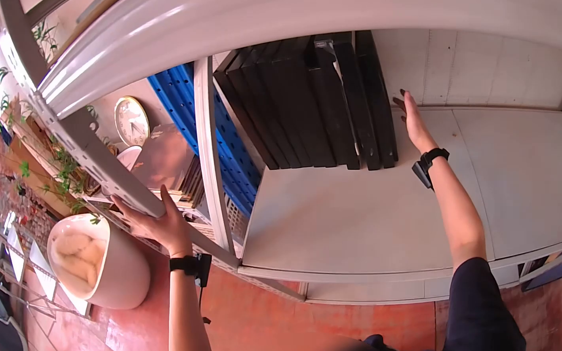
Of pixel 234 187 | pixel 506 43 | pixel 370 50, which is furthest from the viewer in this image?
pixel 234 187

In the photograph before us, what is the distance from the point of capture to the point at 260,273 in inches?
23.29

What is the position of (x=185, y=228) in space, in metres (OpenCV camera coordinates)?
(-0.174, 0.097, 0.412)

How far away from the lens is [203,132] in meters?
0.562

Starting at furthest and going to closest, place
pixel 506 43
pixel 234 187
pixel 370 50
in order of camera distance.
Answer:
pixel 234 187 → pixel 506 43 → pixel 370 50

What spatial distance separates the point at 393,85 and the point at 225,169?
0.653 meters

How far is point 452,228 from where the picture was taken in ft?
1.182

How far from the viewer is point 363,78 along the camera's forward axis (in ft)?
1.479

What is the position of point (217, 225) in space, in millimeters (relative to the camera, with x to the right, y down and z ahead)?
(-167, 132, 619)

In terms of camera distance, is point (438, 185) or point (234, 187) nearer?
point (438, 185)

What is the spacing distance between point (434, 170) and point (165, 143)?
910mm

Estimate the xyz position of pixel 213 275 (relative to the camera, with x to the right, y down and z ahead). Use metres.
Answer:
(-0.514, 0.737, 1.663)

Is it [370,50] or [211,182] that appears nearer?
[370,50]

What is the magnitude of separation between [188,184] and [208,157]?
8.71 inches

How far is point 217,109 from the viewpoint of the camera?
674 millimetres

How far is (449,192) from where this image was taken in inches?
14.98

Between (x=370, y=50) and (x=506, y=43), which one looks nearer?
(x=370, y=50)

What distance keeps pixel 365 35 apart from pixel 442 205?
357mm

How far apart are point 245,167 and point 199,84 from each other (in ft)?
1.198

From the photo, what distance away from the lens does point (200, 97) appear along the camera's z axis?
54.5 centimetres

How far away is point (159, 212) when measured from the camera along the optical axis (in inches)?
14.88

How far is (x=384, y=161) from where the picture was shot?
639 mm

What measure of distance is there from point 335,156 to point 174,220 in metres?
0.460
